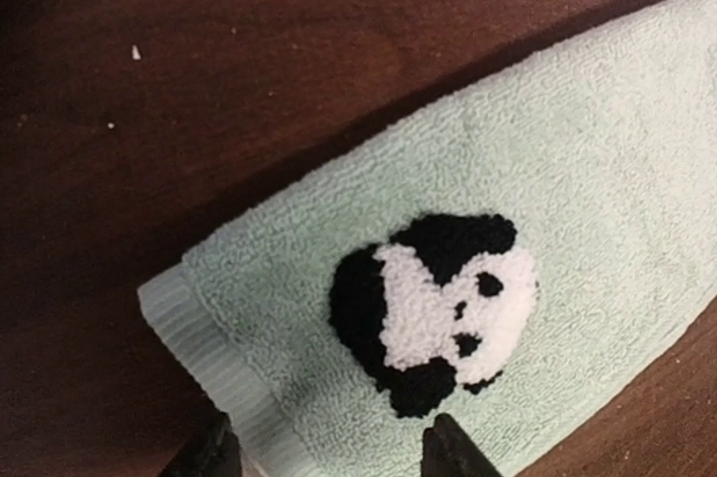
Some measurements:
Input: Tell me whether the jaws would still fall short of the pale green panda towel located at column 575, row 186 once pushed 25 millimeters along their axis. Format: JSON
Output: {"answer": true}
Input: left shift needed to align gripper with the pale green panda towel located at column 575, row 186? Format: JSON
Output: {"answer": false}
